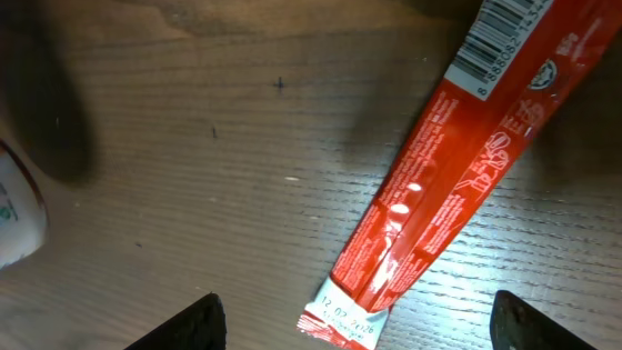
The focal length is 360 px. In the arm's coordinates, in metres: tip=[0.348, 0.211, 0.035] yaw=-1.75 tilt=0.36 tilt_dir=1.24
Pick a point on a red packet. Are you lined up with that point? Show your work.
Red packet: at (539, 36)
Spot straight below the gripper: (386, 261)
Offset right in the picture ~ 0.036 m
Offset up in the picture ~ 0.071 m
Picture right, in the arm's axes = (cos(yaw), sin(yaw)) = (cos(-1.75), sin(-1.75)) = (-0.178, -0.984)
Picture up, in the arm's axes = (-sin(yaw), cos(yaw)) = (0.984, -0.178)
Move = offset right * picture right + offset up * picture up = 0.036 * (-0.178, -0.984) + 0.071 * (0.984, -0.178) = (0.063, -0.048) m
Goal = tip + move = (0.348, 0.211) + (0.063, -0.048) = (0.411, 0.163) m
Length of the move = sqrt(0.063**2 + (-0.048)**2) = 0.079 m
Lined up (within 0.02 m)? 0.079 >= 0.02, so no
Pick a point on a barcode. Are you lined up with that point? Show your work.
Barcode: at (512, 13)
Spot straight below the gripper: (386, 261)
Offset right in the picture ~ 0.029 m
Offset up in the picture ~ 0.076 m
Picture right, in the arm's axes = (cos(yaw), sin(yaw)) = (cos(-1.75), sin(-1.75)) = (-0.178, -0.984)
Picture up, in the arm's axes = (-sin(yaw), cos(yaw)) = (0.984, -0.178)
Move = offset right * picture right + offset up * picture up = 0.029 * (-0.178, -0.984) + 0.076 * (0.984, -0.178) = (0.070, -0.042) m
Goal = tip + move = (0.348, 0.211) + (0.070, -0.042) = (0.418, 0.169) m
Length of the move = sqrt(0.070**2 + (-0.042)**2) = 0.082 m
Lined up (within 0.02 m)? 0.082 >= 0.02, so no
